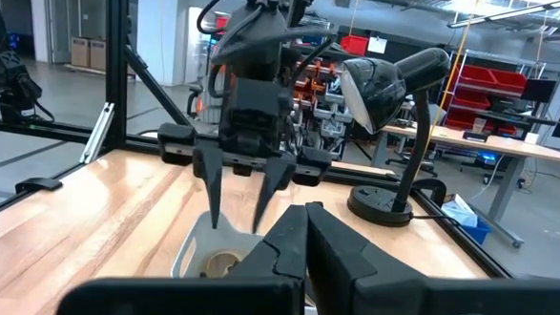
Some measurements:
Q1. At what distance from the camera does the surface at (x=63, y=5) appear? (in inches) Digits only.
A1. 188.8

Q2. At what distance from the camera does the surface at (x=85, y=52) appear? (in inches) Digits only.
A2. 197.4

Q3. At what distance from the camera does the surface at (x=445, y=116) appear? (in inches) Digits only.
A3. 134.3

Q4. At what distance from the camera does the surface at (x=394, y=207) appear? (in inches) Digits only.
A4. 23.2

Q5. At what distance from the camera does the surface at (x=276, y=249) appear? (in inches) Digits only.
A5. 2.7

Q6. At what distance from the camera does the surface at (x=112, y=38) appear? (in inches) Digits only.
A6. 25.1

